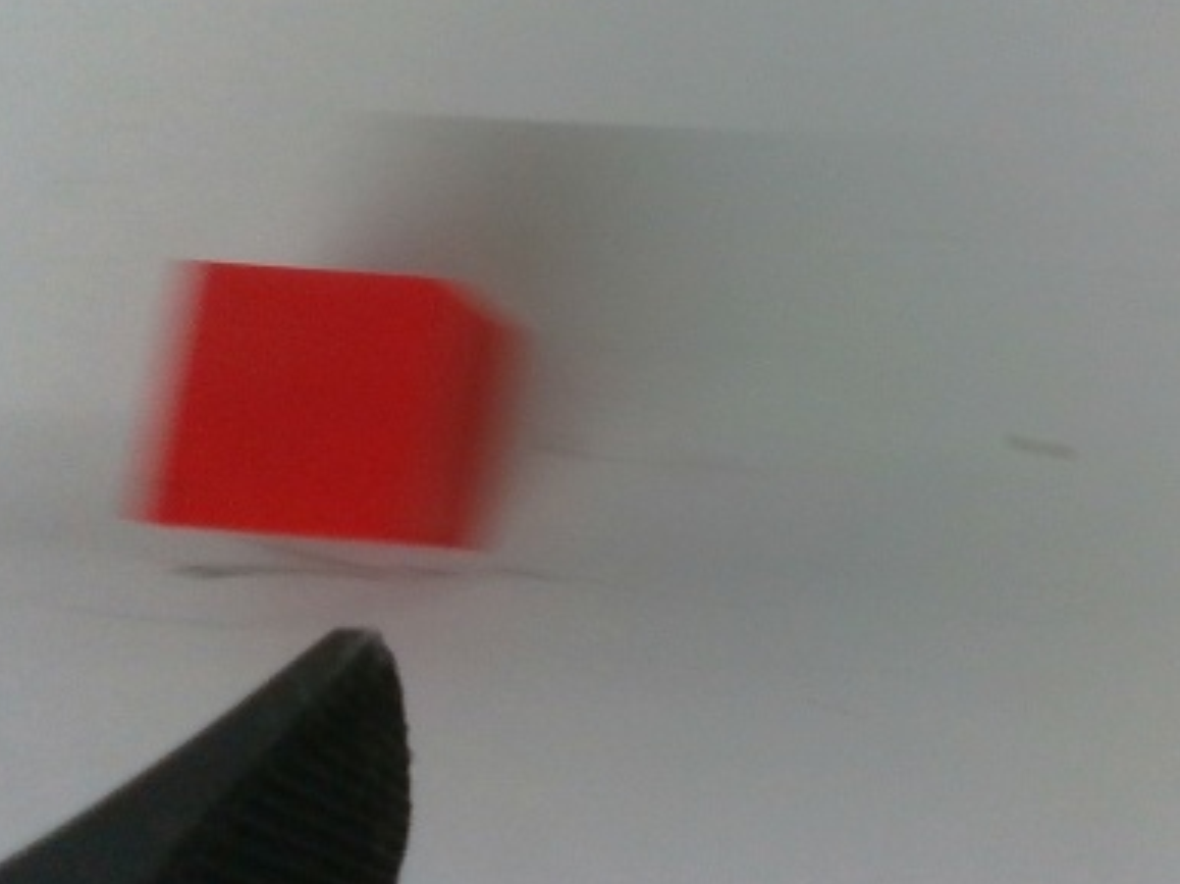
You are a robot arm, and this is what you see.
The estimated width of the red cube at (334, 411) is 46 mm.
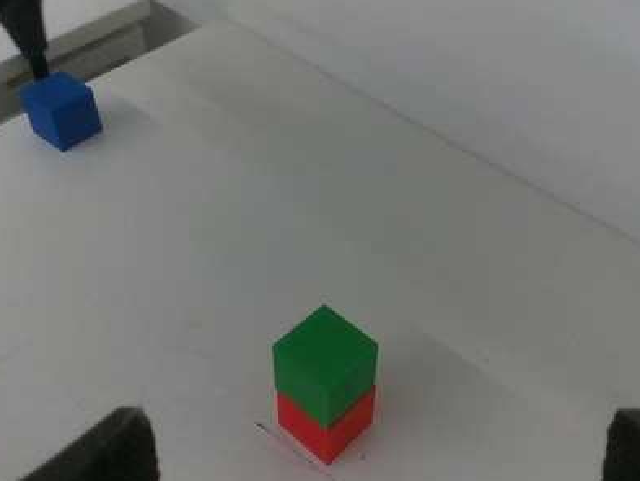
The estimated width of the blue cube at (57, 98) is 72 mm.
